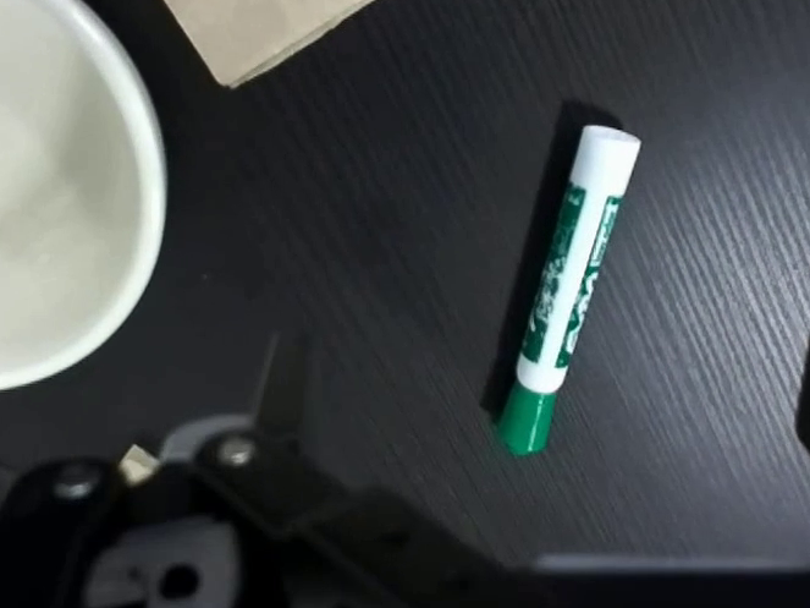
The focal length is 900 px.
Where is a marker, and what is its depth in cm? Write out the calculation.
Position in the image: (573, 278)
Edges: (515, 455), (613, 127)
Size in the image = √((613 - 515)² + (455 - 127)²) = 342 px
True size ≈ 12.0 cm
Distance = focal length · true size / size in the image = 900 · 12.0 / 342 = 31.6 cm
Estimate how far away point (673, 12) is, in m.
0.28
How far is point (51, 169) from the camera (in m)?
0.28
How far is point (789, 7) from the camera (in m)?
0.27
